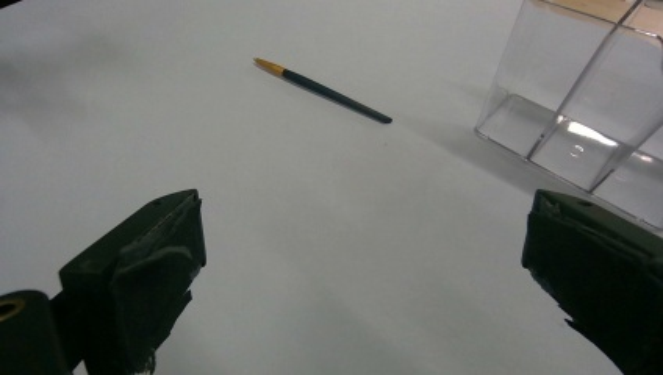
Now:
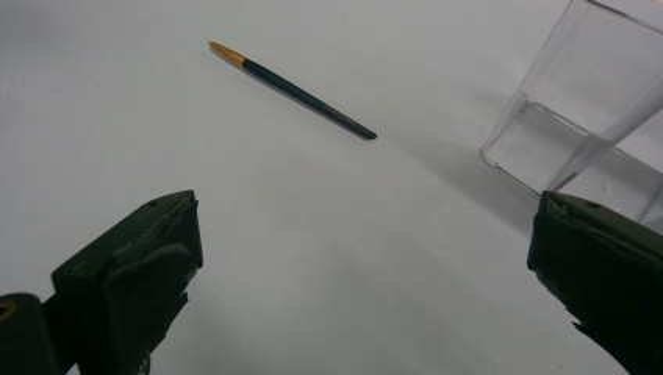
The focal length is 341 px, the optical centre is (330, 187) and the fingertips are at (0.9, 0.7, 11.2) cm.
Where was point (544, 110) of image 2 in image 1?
[523, 99]
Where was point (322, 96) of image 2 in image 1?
[348, 93]
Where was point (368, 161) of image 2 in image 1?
[385, 140]
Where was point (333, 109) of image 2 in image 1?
[356, 102]
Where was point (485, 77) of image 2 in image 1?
[474, 78]
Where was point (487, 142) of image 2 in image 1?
[478, 123]
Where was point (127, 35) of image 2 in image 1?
[186, 55]
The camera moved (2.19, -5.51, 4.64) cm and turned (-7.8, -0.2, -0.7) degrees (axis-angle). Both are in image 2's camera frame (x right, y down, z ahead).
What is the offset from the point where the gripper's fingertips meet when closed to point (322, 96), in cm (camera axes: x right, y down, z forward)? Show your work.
Match in image 1: (348, 93)
Lens distortion: small
With the camera's turn undone = (348, 93) rotated by (7.8, 0.2, 0.7) degrees = (352, 41)
Parallax in y = 41 - 96 = -55 px
Pixels from centre = 41 - 187 = -146 px
Depth = (focal length * move down - pixels from centre * move ahead) / parallax = (341 * (-5.51) - (-146) * 4.64) / (-55) = (-1878.91 - (-677.44)) / (-55) = -1201.47 / (-55) = 21.8 cm
Right of the camera = (x - centre x) * depth / focal length = (322 - 330) * 21.8 / 341 = -0.5 cm
Down from the camera = (y - centre y) * depth / focal length = (96 - 187) * 21.8 / 341 = -5.8 cm
From the fingertips = (right, down, depth) - fingertips = (-0.5, -5.8, 21.8) - (0.9, 0.7, 11.2) = (-1.4, -6.5, 10.6) cm
Would closing now pinch that exact spot? no
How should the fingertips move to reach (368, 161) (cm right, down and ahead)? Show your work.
Match in image 1: (385, 140)
Lens distortion: small
With the camera's turn undone = (385, 140) rotated by (7.8, 0.2, 0.7) degrees = (389, 92)
Parallax in y = 92 - 161 = -69 px
Pixels from centre = 92 - 187 = -95 px
Depth = (focal length * move down - pixels from centre * move ahead) / parallax = (341 * (-5.51) - (-95) * 4.64) / (-69) = (-1878.91 - (-440.8)) / (-69) = -1438.11 / (-69) = 20.8 cm
Right of the camera = (x - centre x) * depth / focal length = (368 - 330) * 20.8 / 341 = 2.3 cm
Down from the camera = (y - centre y) * depth / focal length = (161 - 187) * 20.8 / 341 = -1.6 cm
From the fingertips = (right, down, depth) - fingertips = (2.3, -1.6, 20.8) - (0.9, 0.7, 11.2) = (1.4, -2.3, 9.6) cm
Would closing now pinch that exact spot? no
